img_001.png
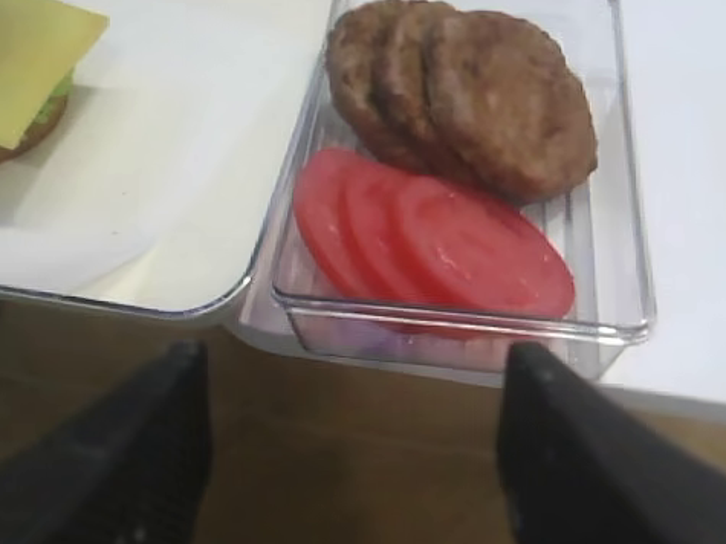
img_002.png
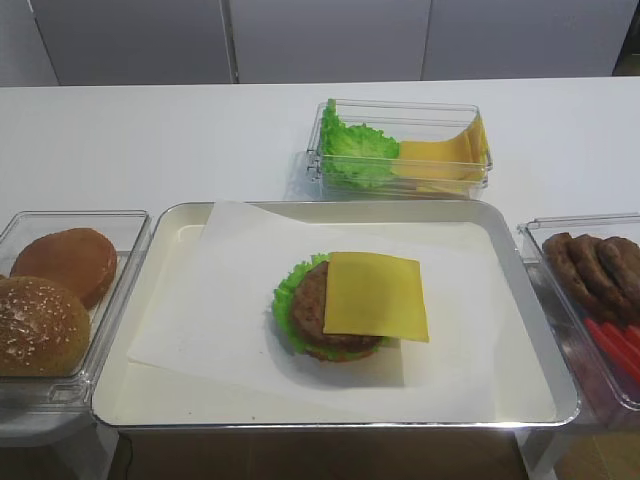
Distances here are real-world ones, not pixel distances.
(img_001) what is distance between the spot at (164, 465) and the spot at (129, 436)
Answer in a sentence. My estimate is 0.6 in.
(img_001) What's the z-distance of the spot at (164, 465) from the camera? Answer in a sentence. It's about 4.0 in away.
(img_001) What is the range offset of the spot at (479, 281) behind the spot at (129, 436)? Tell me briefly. By about 7.3 in.
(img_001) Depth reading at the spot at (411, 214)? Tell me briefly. Looks like 11.2 in.
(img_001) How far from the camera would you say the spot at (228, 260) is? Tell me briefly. Looks like 12.8 in.
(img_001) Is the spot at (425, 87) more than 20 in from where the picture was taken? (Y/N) N.
